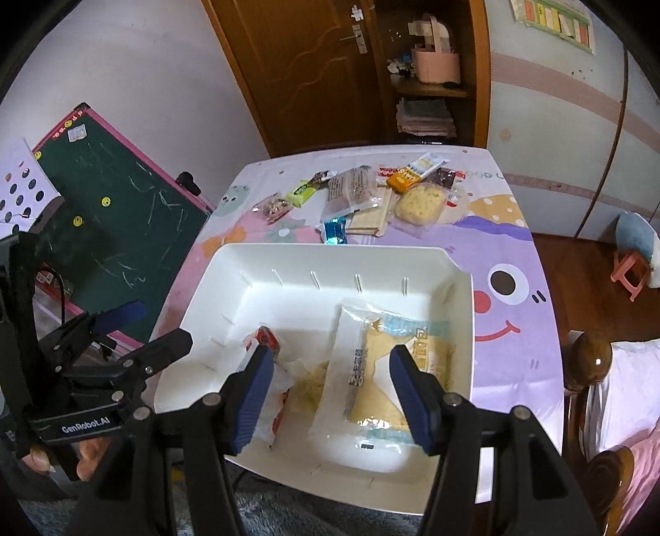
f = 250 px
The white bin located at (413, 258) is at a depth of 10.3 inches.
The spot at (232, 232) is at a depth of 18.7 inches.
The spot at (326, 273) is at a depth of 12.7 inches.
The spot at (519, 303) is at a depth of 10.4 inches.
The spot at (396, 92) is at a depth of 43.5 inches.
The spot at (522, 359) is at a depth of 8.9 inches.
